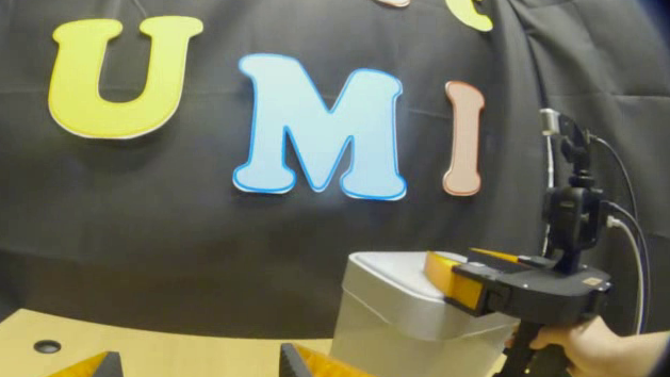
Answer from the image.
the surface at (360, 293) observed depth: 17.9 in
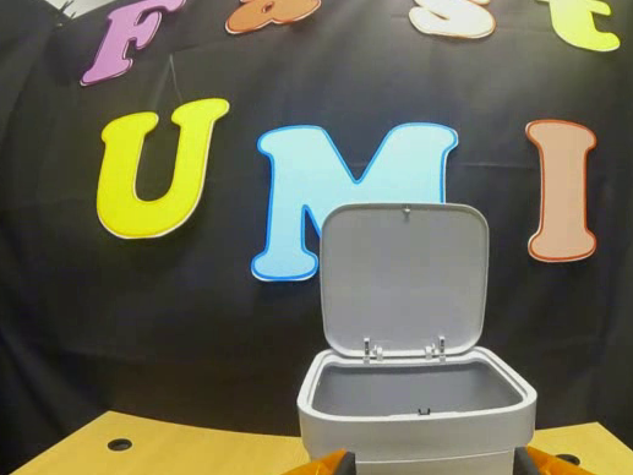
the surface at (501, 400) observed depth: 12.5 in
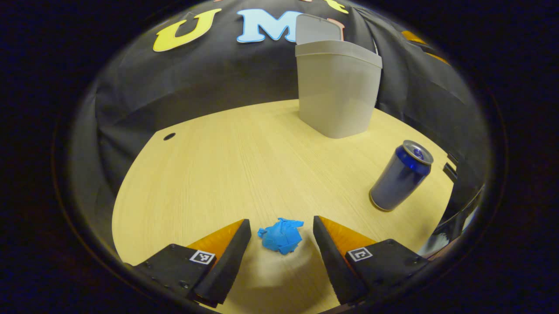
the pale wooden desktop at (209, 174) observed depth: 10.3 in
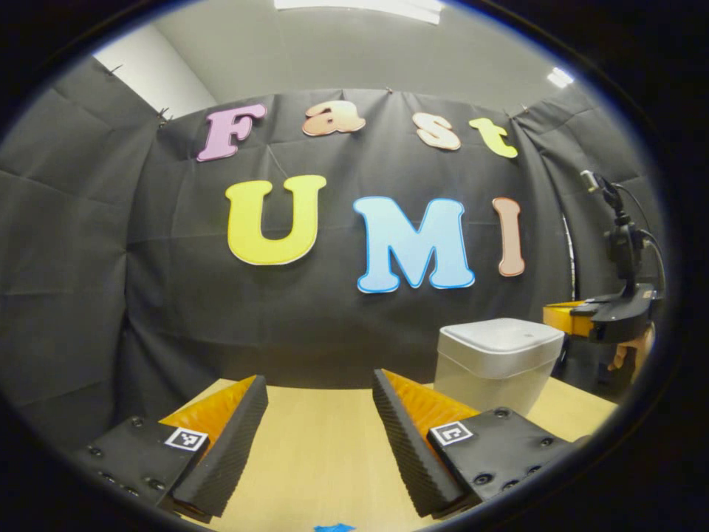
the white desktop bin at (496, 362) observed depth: 12.3 in
